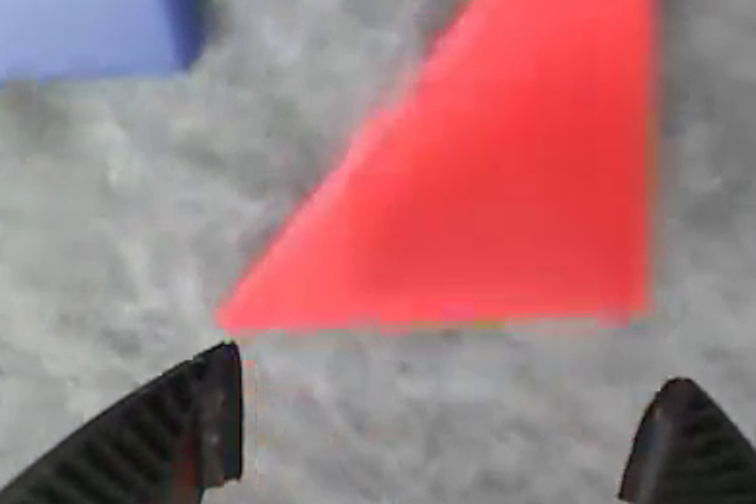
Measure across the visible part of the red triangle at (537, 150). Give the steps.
Actual size ≈ 4.2 cm
Edge pixels: (430, 63), (647, 240)
Apparent size = √((647 - 430)² + (240 - 63)²) = 280 px
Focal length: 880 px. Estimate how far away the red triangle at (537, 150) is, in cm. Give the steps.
Depth = focal length · actual size / apparent size = 880 · 4.2 / 280 = 13.2 cm
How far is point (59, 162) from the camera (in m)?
0.15
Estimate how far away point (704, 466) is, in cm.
10.1
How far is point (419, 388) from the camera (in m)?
0.16
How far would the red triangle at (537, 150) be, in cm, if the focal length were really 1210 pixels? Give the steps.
Depth = focal length · actual size / apparent size = 1210 · 4.2 / 280 = 18.1 cm
